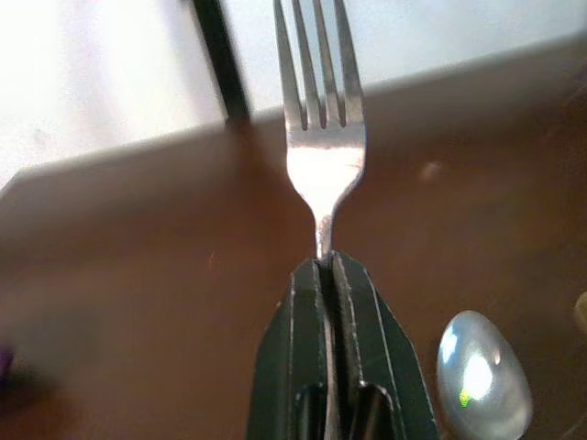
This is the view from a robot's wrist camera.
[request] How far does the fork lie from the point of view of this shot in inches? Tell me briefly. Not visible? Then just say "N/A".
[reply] Roughly 4.8 inches.
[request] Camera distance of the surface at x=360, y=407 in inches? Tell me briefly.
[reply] Estimated at 2.6 inches.
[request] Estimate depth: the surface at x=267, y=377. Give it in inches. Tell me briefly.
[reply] Estimated at 2.7 inches.
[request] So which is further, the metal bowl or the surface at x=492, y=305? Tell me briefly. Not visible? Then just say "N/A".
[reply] N/A
